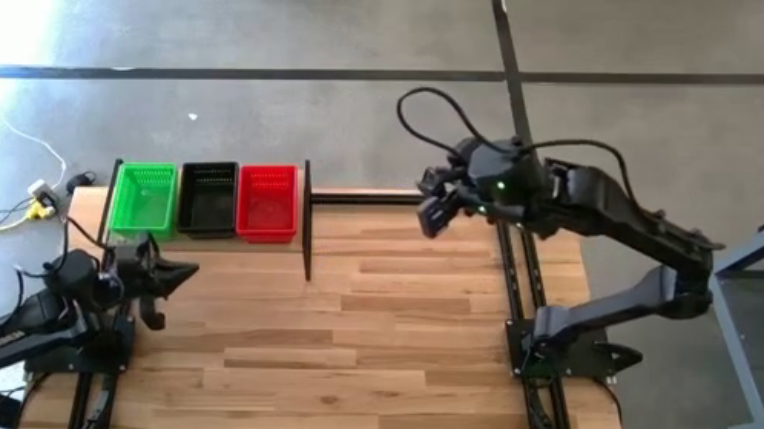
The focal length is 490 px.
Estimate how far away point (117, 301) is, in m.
0.85
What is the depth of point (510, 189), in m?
0.58
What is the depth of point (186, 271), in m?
0.86
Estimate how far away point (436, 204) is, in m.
0.68
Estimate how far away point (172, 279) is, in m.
0.86
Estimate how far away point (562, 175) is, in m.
0.61
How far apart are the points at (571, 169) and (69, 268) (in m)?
0.72
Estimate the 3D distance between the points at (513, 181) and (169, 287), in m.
0.58
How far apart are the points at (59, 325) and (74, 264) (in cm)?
12.7
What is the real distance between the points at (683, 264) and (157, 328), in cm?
77.1
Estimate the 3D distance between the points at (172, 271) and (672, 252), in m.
0.74
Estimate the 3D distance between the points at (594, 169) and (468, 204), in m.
0.16
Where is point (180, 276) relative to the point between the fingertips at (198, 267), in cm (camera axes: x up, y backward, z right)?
-1.6, 1.5, -2.9
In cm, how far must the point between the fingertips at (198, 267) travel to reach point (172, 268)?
4.5
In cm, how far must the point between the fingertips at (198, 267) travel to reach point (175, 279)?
4.5
